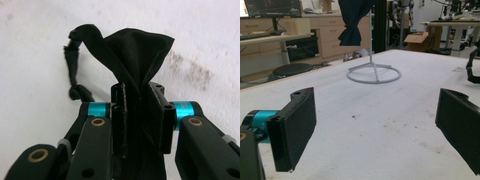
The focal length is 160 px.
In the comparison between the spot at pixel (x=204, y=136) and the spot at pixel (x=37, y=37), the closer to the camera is the spot at pixel (x=204, y=136).
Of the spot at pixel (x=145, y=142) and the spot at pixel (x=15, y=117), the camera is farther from the spot at pixel (x=15, y=117).
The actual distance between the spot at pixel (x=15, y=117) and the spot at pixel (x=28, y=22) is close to 12 centimetres.
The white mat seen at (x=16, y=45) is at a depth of 20 centimetres.
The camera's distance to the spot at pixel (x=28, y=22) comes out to 21 centimetres.
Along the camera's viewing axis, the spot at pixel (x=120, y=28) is 19 centimetres out.
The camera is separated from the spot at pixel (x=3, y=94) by 19 centimetres.
